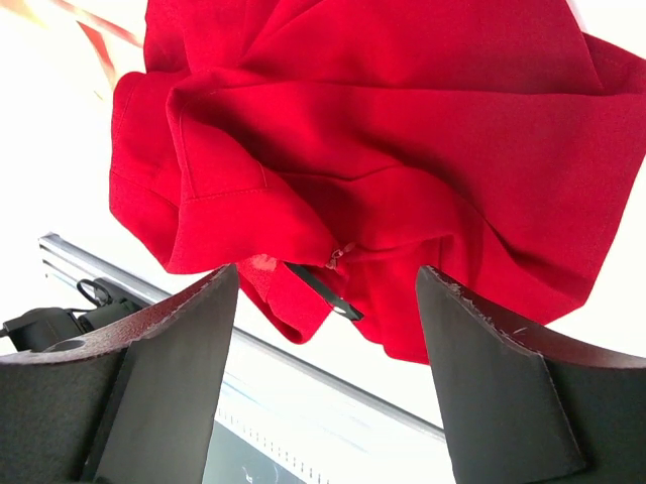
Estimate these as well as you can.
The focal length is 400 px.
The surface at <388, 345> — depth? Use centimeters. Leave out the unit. 30.0
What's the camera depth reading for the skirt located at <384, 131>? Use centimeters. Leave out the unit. 22.9
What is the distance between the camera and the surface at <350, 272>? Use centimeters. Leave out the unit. 29.4
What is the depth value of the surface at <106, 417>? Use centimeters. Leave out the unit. 6.6
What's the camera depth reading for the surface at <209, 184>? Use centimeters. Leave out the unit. 21.4
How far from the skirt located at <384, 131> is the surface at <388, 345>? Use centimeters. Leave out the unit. 16.0
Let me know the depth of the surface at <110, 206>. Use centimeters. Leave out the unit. 34.1
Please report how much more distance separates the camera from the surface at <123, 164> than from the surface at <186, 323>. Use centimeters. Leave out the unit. 22.4
